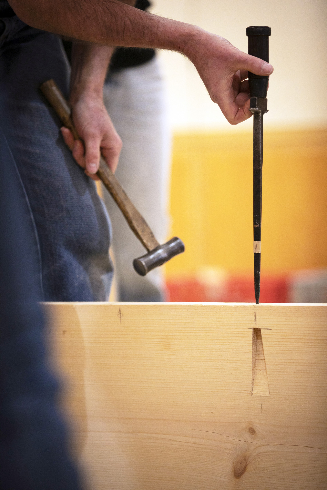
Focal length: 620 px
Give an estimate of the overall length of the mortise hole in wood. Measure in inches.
~3.5 in
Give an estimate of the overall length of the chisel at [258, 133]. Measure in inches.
~15.2 in
